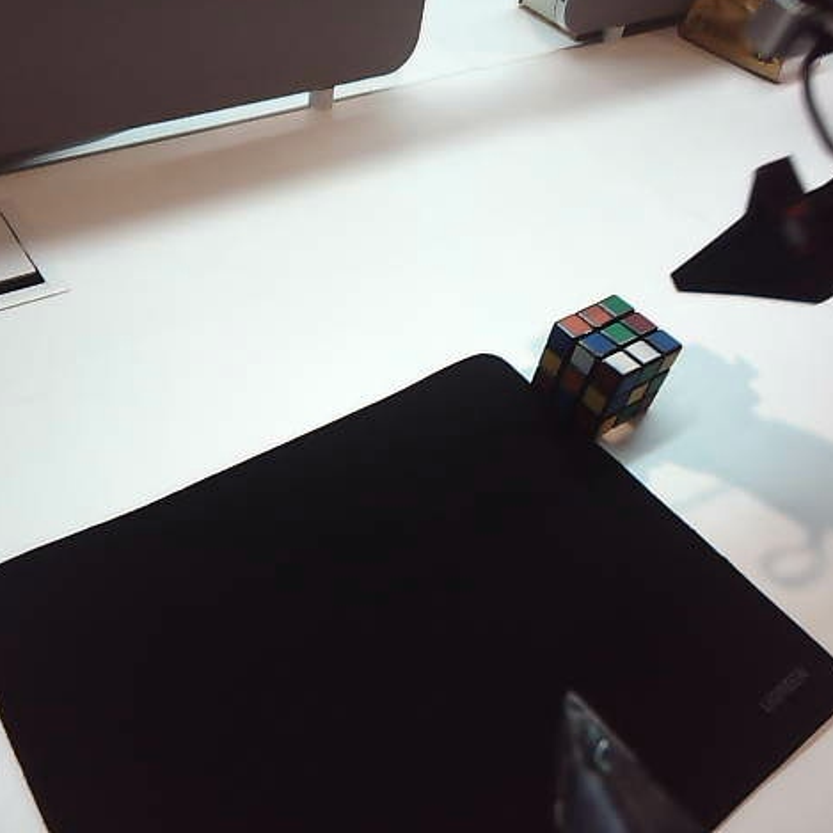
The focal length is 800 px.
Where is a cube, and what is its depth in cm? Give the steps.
Location: (606, 361)
Endpoints: (560, 420), (640, 314)
Apparent size = sqrt((640 - 560)^2 + (420 - 314)^2) = 133 px
Actual size: about 8.4 cm
Depth = focal length * actual size / apparent size = 800 * 8.4 / 133 = 50.5 cm
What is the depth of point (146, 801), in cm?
34.5
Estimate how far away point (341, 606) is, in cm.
41.7
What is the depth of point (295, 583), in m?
0.42
